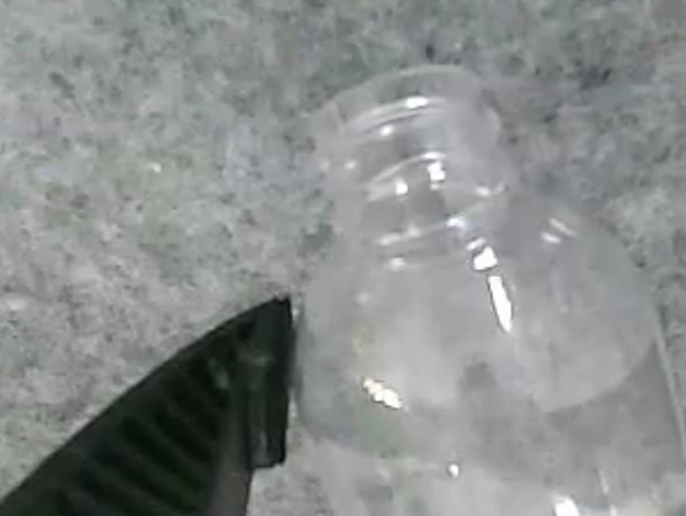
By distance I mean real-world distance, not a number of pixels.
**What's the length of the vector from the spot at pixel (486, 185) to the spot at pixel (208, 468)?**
It's about 4.8 cm.

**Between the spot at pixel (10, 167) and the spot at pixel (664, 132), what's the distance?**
It's about 8.3 cm.

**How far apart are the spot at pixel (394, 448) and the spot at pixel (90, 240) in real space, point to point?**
The distance is about 4.8 cm.

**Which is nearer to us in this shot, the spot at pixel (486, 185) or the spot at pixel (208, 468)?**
It looks like the spot at pixel (208, 468) is nearer.

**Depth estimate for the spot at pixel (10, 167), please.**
I'd estimate 13.5 cm.

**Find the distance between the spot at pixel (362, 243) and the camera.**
Somewhere near 13.0 cm.

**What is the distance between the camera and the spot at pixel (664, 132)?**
Maybe 12.6 cm.

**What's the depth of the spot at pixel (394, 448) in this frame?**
About 13.6 cm.

